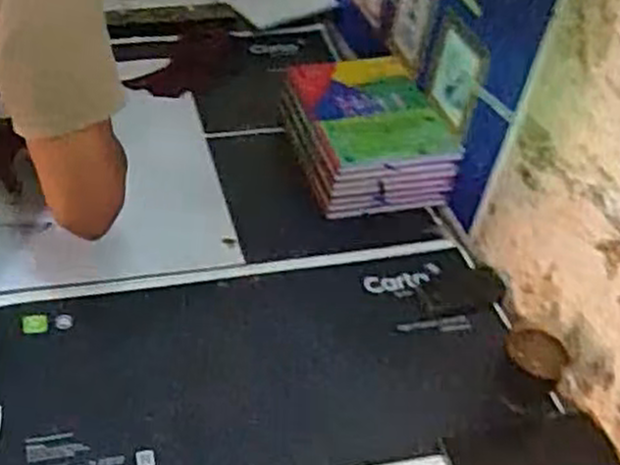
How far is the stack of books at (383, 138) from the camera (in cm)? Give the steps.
Edges: (290, 138), (460, 139)
True size ≈ 25.5 cm
Size in pixels = √((460 − 290)² + (139 − 138)²) = 170 px
Focal length ≈ 780 px
Distance = focal length × true size ÷ size in pixels = 780 × 25.5 ÷ 170 = 117.0 cm
